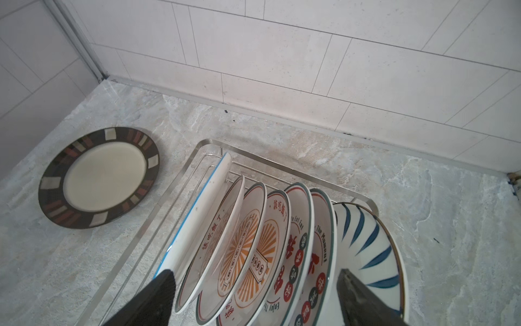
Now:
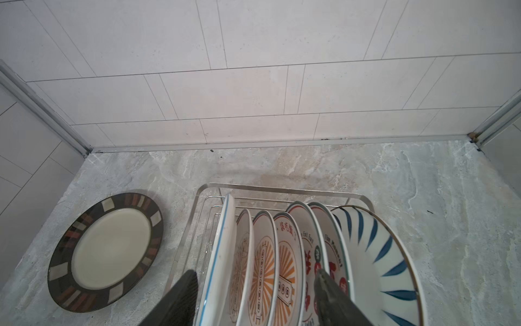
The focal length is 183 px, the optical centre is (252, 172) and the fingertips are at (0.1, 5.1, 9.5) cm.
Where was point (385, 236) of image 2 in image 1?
[384, 245]
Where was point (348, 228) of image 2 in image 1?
[344, 226]
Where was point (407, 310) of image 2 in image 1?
out of view
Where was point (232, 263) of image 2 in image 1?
[210, 222]
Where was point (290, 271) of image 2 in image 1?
[270, 250]
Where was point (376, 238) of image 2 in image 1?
[372, 245]
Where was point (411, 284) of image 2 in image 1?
[397, 302]
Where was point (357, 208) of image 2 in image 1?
[362, 209]
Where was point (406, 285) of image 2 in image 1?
[391, 302]
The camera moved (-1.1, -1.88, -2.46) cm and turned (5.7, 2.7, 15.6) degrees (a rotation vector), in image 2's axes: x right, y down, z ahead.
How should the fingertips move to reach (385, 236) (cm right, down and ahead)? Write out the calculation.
Match in image 1: (384, 245)
Lens distortion: small
Without the rotation = (384, 245) rotated by (-5.7, -2.7, -15.6) degrees = (393, 226)
Disparity in y = 226 - 236 = -10 px
Pixels from centre = 226 - 172 = 54 px
Depth = (focal length * move down - pixels from centre * move ahead) / disparity = (183 * (-1.88) - 54 * (-2.46)) / (-10) = (-344.04 - (-132.84)) / (-10) = -211.2 / (-10) = 21.1 cm
Right of the camera ≈ 15.5 cm
Down from the camera ≈ 6.8 cm
From the fingertips = (right, down, depth) - fingertips = (15.5, 6.8, 21.1) - (0.1, 5.1, 9.5) = (15.4, 1.7, 11.6) cm
Between the fingers? no
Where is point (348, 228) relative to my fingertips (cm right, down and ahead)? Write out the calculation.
Match in image 1: (344, 226)
Lens distortion: small
Without the rotation = (344, 226) rotated by (-5.7, -2.7, -15.6) degrees = (349, 219)
Disparity in y = 219 - 228 = -9 px, too small to triangulate
Estimated depth ≈ 24.5 cm
Right of the camera ≈ 12.9 cm
Down from the camera ≈ 7.0 cm
From the fingertips = (right, down, depth) - fingertips = (12.9, 7.0, 24.5) - (0.1, 5.1, 9.5) = (12.8, 1.9, 15.0) cm
Between the fingers? no
